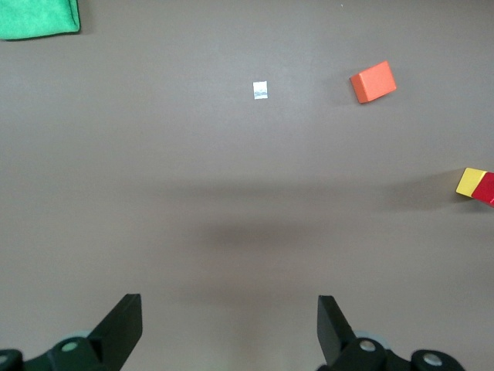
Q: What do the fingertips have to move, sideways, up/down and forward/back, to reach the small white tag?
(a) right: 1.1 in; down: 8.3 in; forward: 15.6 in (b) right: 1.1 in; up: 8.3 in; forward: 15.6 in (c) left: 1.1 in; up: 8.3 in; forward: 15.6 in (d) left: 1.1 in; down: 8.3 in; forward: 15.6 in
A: (b)
